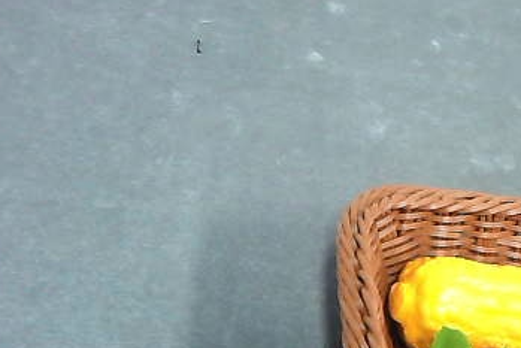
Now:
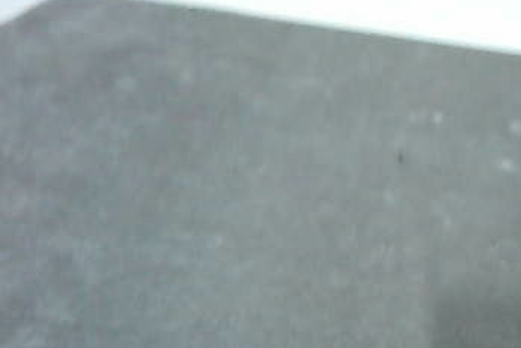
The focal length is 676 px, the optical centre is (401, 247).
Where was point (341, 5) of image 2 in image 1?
out of view
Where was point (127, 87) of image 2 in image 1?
out of view
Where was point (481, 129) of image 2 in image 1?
[295, 9]
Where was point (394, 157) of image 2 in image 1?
[191, 46]
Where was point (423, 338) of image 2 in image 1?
[186, 264]
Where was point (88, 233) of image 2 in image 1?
out of view
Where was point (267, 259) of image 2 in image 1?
[27, 176]
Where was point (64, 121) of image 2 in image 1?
out of view
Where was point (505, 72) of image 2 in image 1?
out of view
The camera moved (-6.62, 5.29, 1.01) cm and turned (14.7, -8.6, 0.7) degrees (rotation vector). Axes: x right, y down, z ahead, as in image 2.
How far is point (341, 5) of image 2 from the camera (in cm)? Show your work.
In image 1: out of view, so can't triangulate
Estimated depth ≈ 70.9 cm
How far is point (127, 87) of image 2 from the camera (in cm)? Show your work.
In image 1: out of view, so can't triangulate
Estimated depth ≈ 51.9 cm
